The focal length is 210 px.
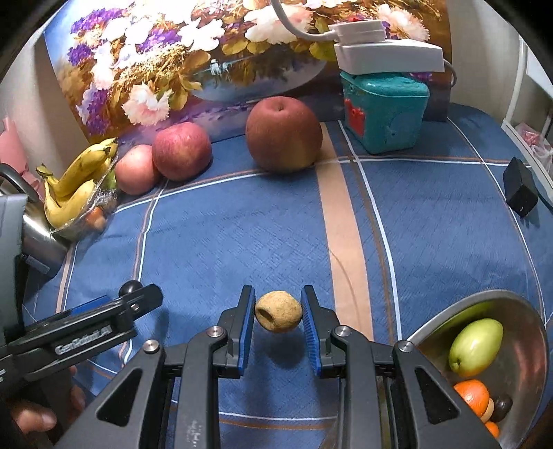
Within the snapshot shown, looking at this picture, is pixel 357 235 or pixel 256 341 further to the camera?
pixel 357 235

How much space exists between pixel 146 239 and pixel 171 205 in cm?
5.0

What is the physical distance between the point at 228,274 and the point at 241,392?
0.095 meters

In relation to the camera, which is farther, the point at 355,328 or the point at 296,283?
the point at 296,283

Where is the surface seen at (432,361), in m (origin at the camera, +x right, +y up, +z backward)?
(0.114, -0.090, -0.101)

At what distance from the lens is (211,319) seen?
153 mm

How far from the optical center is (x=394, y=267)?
140mm

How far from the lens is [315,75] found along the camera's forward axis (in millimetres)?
198

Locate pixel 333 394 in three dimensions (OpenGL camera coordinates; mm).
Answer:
(39, -106, -110)

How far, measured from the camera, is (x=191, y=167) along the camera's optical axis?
0.732 ft

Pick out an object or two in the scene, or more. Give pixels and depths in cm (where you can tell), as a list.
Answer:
- black fruit (130, 287)
- steel kettle (38, 238)
- green fruit (476, 347)
- black adapter (520, 192)
- steel bowl (518, 304)
- teal box (384, 114): 15.8 cm

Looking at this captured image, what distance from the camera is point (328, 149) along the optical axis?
8.50 inches

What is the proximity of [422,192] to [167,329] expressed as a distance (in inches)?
10.53

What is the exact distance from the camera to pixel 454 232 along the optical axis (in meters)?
0.139

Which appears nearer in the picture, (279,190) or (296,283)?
(296,283)

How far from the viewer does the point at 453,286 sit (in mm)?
119

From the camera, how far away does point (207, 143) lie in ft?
0.740

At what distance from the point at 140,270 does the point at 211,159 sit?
163mm
